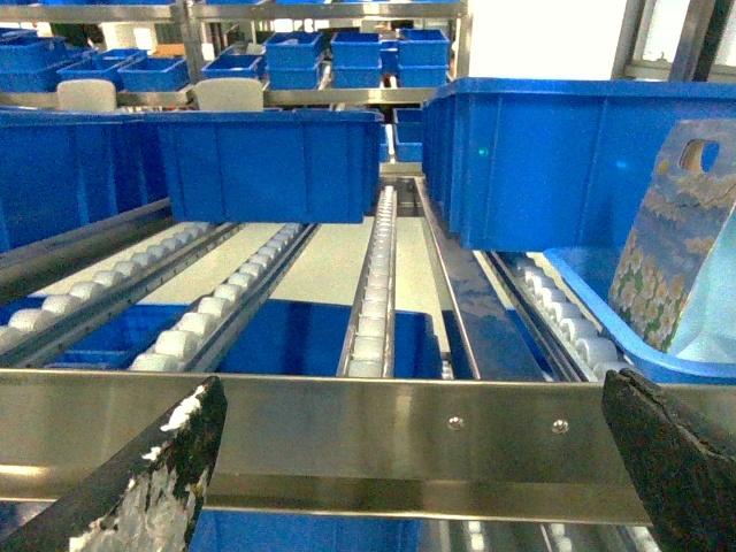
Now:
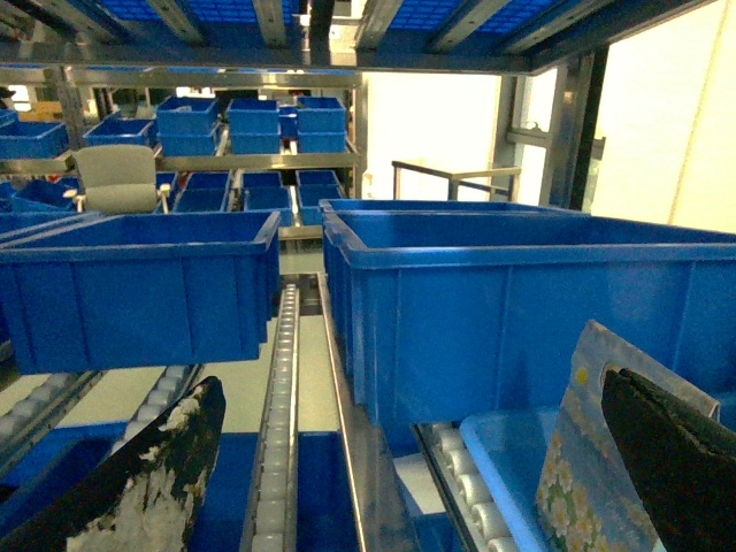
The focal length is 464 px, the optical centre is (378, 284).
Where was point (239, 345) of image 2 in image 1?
[347, 209]
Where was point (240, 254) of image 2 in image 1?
[353, 121]
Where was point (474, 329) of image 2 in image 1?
[565, 162]
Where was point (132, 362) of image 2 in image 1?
[258, 218]
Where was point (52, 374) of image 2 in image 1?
[196, 223]
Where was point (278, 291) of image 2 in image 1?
[378, 190]
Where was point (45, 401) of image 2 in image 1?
[194, 238]
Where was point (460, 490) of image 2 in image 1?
[539, 298]
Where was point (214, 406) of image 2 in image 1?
on the gripper
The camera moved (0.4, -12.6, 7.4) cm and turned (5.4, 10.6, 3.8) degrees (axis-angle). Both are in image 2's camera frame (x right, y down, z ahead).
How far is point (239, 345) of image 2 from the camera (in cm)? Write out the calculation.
Same point in image 1: (347, 209)
Lens distortion: small
Corrected for the turn = (347, 209) rotated by (-5.4, -10.6, -3.8) degrees = (256, 257)
Shift in y = 257 − 345 = -88 px
Pixels from centre = 257 − 284 = -27 px
Depth = (focal length × move down − pixels from centre × move ahead) / shift = (464 × (-12.6) − (-27) × 7.4) / (-88) = (-5846.4 − (-199.8)) / (-88) = -5646.6 / (-88) = 64.2 cm
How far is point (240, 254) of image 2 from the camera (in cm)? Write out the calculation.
Same point in image 1: (353, 121)
Lens distortion: small
Corrected for the turn = (353, 121) rotated by (-5.4, -10.6, -3.8) degrees = (258, 170)
Shift in y = 170 − 254 = -84 px
Pixels from centre = 170 − 284 = -114 px
Depth = (focal length × move down − pixels from centre × move ahead) / shift = (464 × (-12.6) − (-114) × 7.4) / (-84) = (-5846.4 − (-843.6)) / (-84) = -5002.8 / (-84) = 59.6 cm
